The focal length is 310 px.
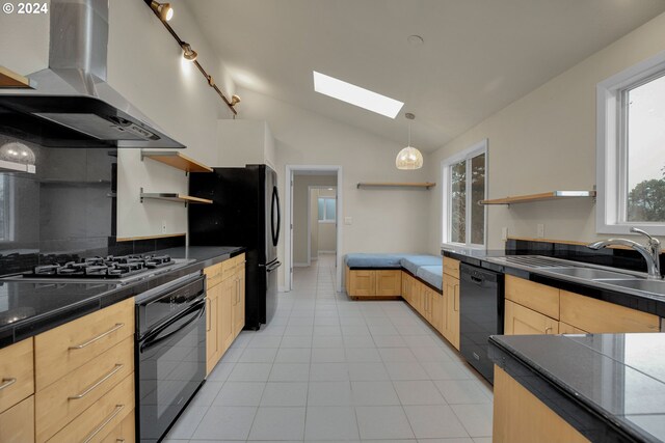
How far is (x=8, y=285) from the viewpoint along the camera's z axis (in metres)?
1.25

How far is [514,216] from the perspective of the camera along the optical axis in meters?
3.02

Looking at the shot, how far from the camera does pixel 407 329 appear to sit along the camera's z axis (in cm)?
348

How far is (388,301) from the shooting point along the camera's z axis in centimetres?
472

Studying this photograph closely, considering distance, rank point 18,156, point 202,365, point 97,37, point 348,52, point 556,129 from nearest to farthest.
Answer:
point 18,156
point 97,37
point 202,365
point 556,129
point 348,52

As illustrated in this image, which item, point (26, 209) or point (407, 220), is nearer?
point (26, 209)

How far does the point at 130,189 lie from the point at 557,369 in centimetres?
270

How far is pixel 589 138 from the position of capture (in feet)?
7.19

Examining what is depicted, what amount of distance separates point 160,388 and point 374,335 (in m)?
2.19

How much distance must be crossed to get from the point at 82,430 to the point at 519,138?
364cm

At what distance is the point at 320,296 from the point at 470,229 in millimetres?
2477

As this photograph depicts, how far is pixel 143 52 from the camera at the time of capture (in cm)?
251

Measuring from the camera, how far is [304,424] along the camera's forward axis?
1827mm

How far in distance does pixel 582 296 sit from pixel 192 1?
4.05 metres

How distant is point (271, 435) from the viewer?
5.71 ft

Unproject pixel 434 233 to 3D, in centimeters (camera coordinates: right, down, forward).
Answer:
(171, 21, 516)

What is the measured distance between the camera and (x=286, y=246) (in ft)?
16.8

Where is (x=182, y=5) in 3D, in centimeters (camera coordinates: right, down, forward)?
(-154, -221, 315)

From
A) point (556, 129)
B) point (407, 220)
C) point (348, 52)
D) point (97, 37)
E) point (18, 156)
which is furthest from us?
point (407, 220)

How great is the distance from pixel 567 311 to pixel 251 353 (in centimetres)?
242

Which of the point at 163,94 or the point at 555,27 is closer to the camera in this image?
the point at 555,27

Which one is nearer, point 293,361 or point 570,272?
point 570,272

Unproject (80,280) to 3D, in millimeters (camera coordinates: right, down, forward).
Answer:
(-1124, 264, 1375)
